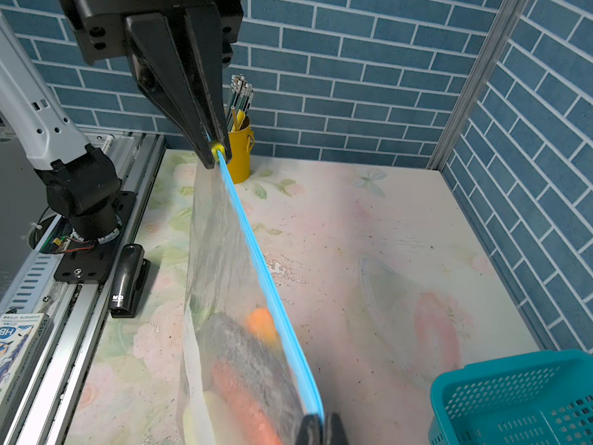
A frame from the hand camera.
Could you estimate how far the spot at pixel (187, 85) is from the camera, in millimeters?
191 mm
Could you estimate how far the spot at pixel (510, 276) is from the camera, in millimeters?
610 mm
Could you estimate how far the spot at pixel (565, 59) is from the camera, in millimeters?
535 mm
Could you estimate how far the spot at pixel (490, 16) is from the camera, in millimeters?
666 mm
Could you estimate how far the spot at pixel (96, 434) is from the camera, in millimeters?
362 mm
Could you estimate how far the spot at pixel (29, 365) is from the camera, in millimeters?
401 mm
